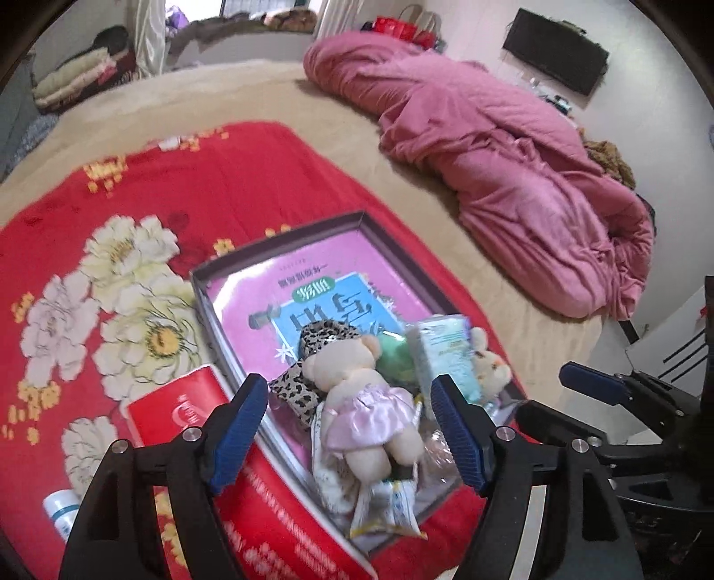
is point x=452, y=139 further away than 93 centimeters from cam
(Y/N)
N
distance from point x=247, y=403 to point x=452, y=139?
approx. 50.4 centimeters
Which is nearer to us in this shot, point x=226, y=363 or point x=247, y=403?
point x=247, y=403
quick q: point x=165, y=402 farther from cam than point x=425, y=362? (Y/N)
N
